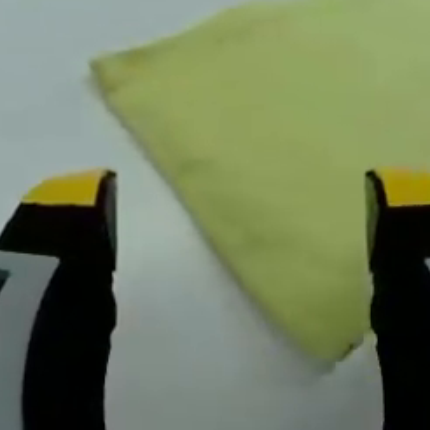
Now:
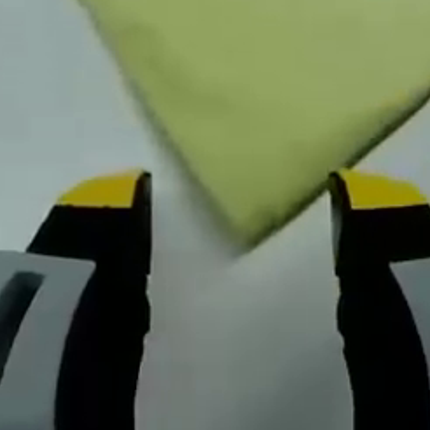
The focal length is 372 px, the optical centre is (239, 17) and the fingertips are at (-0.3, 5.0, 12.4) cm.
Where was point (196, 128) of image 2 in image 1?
[254, 251]
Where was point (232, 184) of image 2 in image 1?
[291, 298]
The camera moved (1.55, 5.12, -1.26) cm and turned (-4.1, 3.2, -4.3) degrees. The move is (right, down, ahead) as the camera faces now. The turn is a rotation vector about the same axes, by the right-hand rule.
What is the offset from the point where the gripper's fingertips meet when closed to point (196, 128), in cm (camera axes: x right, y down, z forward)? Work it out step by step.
Match in image 1: (254, 251)
Lens distortion: too large to triangulate
Estimated depth ≈ 15.2 cm
Right of the camera ≈ -1.8 cm
Down from the camera ≈ 4.7 cm
From the fingertips = (right, down, depth) − fingertips = (-1.8, 4.7, 15.2) − (-0.3, 5.0, 12.4) = (-1.5, -0.3, 2.8) cm
Would closing now pinch that exact spot? no
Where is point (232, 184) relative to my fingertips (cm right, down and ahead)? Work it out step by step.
Match in image 1: (291, 298)
Lens distortion: too large to triangulate
Estimated depth ≈ 13.7 cm
Right of the camera ≈ -0.3 cm
Down from the camera ≈ 6.6 cm
From the fingertips = (right, down, depth) − fingertips = (-0.3, 6.6, 13.7) − (-0.3, 5.0, 12.4) = (0.0, 1.6, 1.3) cm
Would closing now pinch that exact spot? maybe
